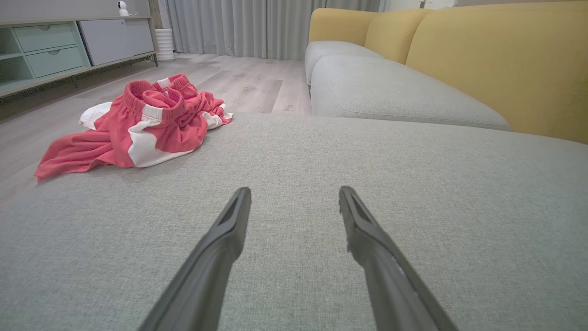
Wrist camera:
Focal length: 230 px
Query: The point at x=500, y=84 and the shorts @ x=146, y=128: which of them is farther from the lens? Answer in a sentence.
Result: Of the point at x=500, y=84 and the shorts @ x=146, y=128, the one with the larger depth is the point at x=500, y=84.
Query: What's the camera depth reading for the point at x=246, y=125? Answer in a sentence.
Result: The photo places the point at x=246, y=125 at a depth of 395mm.
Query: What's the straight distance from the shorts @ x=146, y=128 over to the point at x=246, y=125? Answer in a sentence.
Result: The Euclidean distance from the shorts @ x=146, y=128 to the point at x=246, y=125 measures 163mm.
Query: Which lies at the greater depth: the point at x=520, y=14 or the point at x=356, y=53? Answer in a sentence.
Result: Of the point at x=520, y=14 and the point at x=356, y=53, the more distant from the viewpoint is the point at x=356, y=53.
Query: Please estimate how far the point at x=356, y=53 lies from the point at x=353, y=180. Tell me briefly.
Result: Straight-line distance, the point at x=356, y=53 to the point at x=353, y=180: 1597mm.
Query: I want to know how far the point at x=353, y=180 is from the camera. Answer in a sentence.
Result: In this image, the depth of the point at x=353, y=180 is roughly 266mm.
